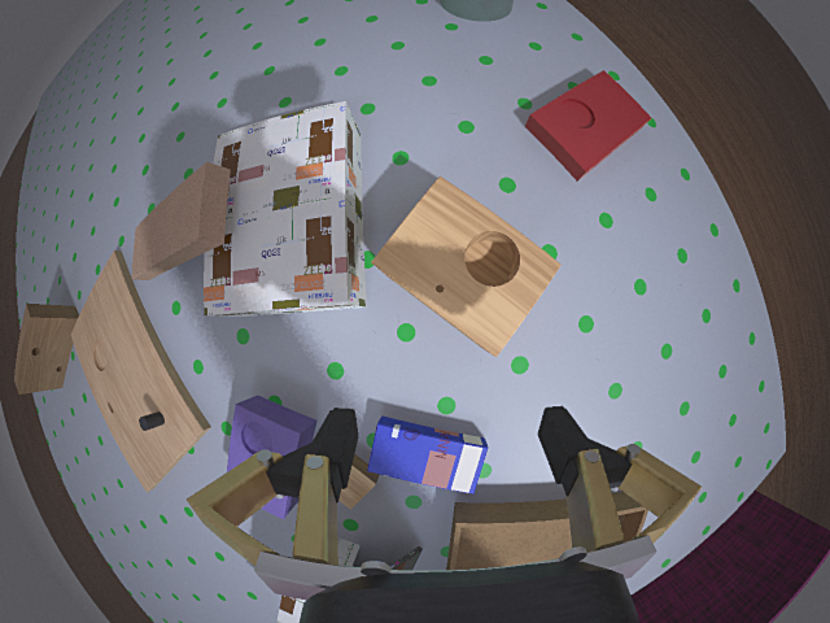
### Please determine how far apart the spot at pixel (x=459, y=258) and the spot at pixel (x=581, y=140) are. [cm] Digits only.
14.7

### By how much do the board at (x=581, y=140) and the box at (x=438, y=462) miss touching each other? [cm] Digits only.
20.4

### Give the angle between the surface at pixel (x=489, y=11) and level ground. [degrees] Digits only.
90

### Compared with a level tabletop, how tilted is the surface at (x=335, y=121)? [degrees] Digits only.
0

